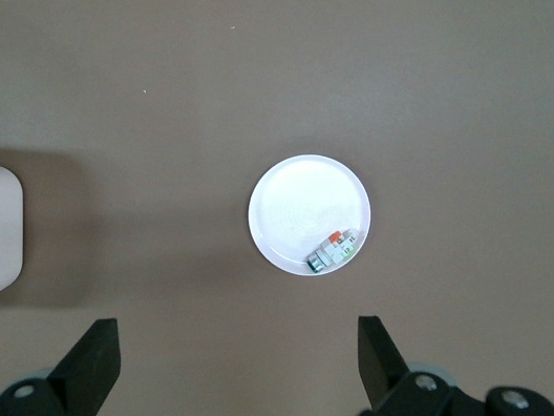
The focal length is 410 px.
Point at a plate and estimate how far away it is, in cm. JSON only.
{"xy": [309, 196], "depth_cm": 62.2}
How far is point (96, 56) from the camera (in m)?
0.627
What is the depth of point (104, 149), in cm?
63.6
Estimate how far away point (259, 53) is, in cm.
61.7
